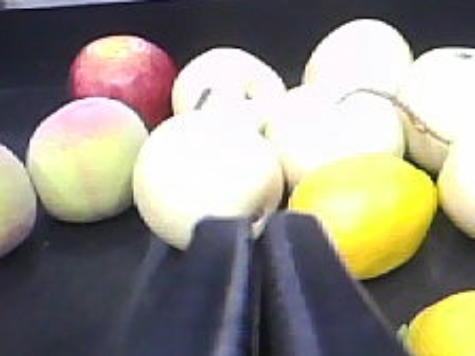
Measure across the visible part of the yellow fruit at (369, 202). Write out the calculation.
True span ≈ 6.3 cm
Endpoints: (333, 163), (414, 250)
Span in the image = sqrt((414 - 333)^2 + (250 - 163)^2) = 119 px
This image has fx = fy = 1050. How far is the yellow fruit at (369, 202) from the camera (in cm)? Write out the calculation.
Depth = focal length * true span / span in the image = 1050 * 6.3 / 119 = 55.6 cm
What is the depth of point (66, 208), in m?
0.63
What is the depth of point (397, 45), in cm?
69.8
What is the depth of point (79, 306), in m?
0.58
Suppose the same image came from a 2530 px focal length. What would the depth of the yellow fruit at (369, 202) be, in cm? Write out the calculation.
Depth = focal length * true span / span in the image = 2530 * 6.3 / 119 = 133.9 cm
